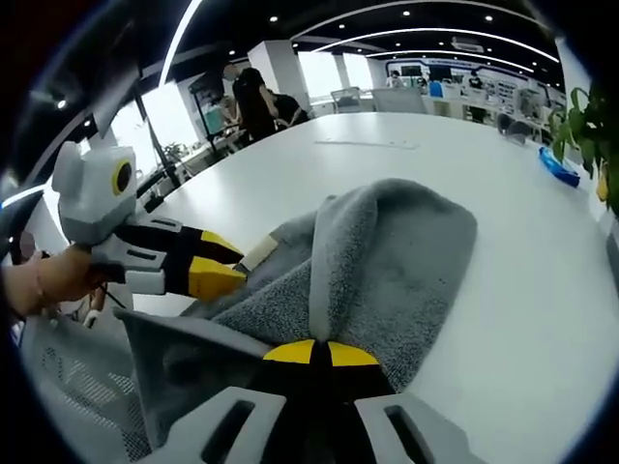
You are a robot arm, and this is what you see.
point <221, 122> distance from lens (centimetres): 161
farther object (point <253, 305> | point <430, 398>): point <253, 305>
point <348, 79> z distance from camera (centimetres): 416
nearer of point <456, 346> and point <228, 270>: point <456, 346>
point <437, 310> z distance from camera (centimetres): 12
